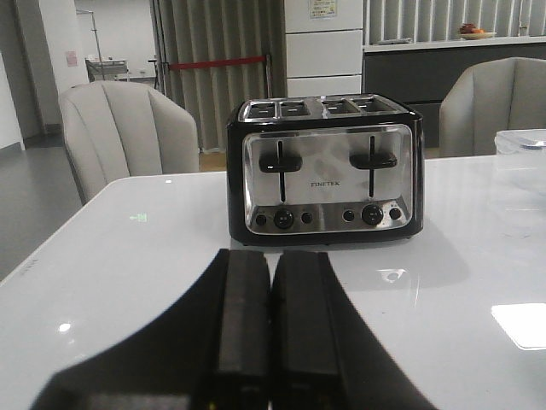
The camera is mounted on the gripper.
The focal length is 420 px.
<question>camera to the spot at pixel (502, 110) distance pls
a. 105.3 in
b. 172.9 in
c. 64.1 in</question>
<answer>c</answer>
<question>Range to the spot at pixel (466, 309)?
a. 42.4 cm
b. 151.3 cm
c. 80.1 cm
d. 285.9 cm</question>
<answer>a</answer>
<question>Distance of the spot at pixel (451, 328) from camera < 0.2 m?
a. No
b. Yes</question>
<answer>a</answer>
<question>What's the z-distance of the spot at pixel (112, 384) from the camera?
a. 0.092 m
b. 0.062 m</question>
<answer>b</answer>
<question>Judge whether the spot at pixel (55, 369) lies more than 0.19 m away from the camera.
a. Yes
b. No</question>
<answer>a</answer>
